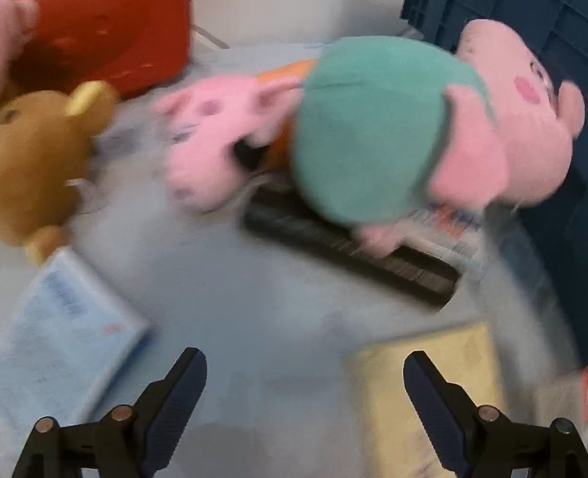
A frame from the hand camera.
**In this picture, how far from the camera is pixel <290, 396>? Give it in cm.**
About 14.9 cm.

**Please determine whether pixel <176, 123> is closer to the camera than pixel <100, 168>. (yes/no)**
Yes.

**If I drew a straight line from pixel <100, 168> to pixel <85, 332>, how long would it be? Give it in cm.**
About 16.5 cm.

**Under 30 cm from the camera, pixel <482, 328>? (yes/no)**
Yes.

